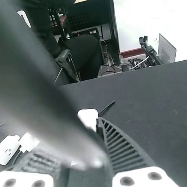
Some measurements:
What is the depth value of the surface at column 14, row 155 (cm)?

32.0 cm

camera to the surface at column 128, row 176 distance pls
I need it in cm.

7.5 cm

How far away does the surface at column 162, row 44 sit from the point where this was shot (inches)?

28.5 in

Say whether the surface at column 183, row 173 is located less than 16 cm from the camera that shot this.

No

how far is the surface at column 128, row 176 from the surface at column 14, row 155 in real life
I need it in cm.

29.8 cm

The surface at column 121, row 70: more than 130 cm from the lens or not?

No

